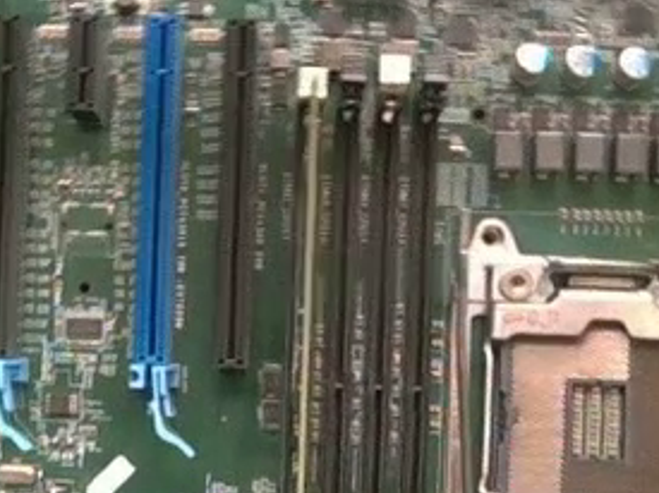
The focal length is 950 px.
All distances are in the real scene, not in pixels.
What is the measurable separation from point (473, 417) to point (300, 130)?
8.8cm

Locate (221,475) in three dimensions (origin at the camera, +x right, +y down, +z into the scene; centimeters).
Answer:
(-2.9, 6.1, 24.5)

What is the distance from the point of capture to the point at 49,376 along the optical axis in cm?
24.5

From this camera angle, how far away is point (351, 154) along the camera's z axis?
25.1cm

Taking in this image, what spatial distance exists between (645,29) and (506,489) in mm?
127

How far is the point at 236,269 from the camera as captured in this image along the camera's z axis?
0.799ft

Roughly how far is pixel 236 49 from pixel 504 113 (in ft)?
0.24

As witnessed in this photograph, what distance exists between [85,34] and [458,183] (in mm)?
105

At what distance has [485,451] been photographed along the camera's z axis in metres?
0.24

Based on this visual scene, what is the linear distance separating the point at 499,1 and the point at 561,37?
0.02 meters

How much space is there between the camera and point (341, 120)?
254mm

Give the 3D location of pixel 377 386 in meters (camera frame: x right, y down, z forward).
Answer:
(0.012, 0.037, 0.246)

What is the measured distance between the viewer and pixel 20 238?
246mm

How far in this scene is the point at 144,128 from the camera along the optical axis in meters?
0.25

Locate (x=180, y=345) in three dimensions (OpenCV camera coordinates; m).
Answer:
(-0.040, 0.027, 0.248)

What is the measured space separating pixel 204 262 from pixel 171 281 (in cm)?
1.1

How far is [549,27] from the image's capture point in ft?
0.86

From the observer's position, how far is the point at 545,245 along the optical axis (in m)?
0.26
